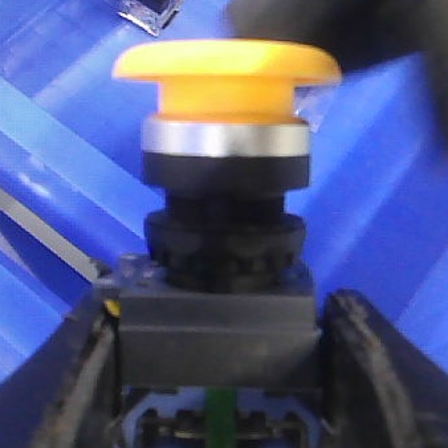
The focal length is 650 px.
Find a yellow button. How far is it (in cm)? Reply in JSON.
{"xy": [214, 80], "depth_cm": 10.7}
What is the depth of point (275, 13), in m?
0.134
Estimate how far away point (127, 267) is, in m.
0.115
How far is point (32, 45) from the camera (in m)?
0.418
